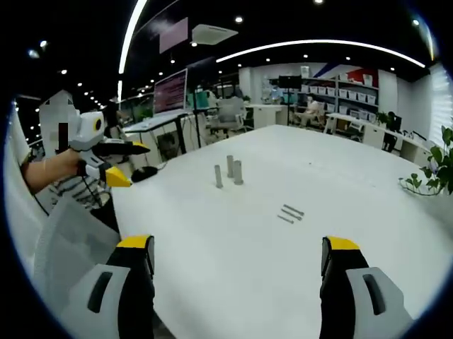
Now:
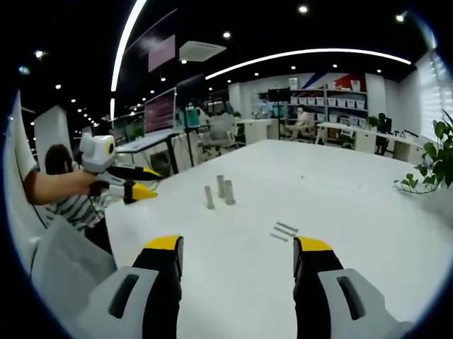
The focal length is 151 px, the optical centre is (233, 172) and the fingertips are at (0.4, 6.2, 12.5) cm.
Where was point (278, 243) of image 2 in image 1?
[285, 225]
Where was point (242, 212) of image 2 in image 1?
[250, 193]
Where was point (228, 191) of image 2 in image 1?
[237, 171]
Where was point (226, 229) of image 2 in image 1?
[234, 208]
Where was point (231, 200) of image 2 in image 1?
[239, 180]
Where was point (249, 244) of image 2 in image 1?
[256, 224]
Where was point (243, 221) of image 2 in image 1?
[251, 201]
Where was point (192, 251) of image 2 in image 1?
[198, 230]
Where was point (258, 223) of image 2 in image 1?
[266, 204]
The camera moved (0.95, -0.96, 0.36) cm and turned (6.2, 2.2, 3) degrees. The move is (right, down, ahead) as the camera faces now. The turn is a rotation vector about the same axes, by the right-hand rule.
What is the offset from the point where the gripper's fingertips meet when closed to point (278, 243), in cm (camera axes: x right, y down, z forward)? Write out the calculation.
Same point in image 1: (285, 225)
Lens distortion: too large to triangulate
Depth ≈ 25.2 cm
Right of the camera ≈ 8.4 cm
Down from the camera ≈ 13.3 cm
Offset = (right, down, depth) - fingertips = (8.4, 13.3, 25.2) - (0.4, 6.2, 12.5) = (8.0, 7.1, 12.7) cm
Is that point where the fingertips would close? no
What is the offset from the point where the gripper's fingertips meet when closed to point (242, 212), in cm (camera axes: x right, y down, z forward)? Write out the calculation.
Same point in image 1: (250, 193)
Lens distortion: small
With the camera's turn undone = (250, 193) rotated by (-6.2, -2.2, -3) degrees = (246, 209)
Disparity in x = 246 - 242 = 4 px, too small to triangulate
Depth ≈ 35.7 cm
Right of the camera ≈ 2.1 cm
Down from the camera ≈ 9.8 cm
Offset = (right, down, depth) - fingertips = (2.1, 9.8, 35.7) - (0.4, 6.2, 12.5) = (1.7, 3.6, 23.2) cm
Is that point where the fingertips would close? no
